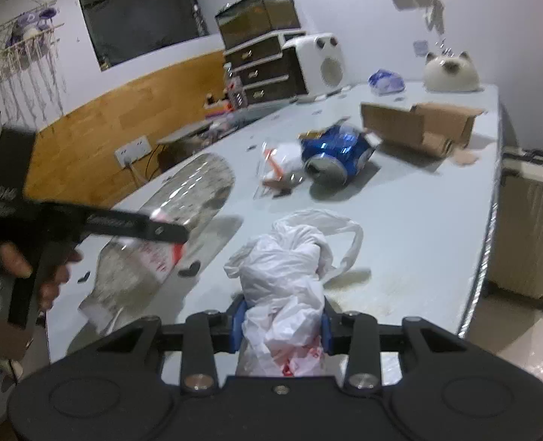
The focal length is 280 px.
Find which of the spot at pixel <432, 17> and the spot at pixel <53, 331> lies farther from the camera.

the spot at pixel <432, 17>

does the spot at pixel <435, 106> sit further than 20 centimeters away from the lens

yes

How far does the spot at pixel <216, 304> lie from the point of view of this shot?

about 23.3 centimeters

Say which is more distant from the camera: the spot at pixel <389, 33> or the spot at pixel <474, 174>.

the spot at pixel <389, 33>

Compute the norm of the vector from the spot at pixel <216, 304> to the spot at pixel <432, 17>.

about 104.2 centimeters

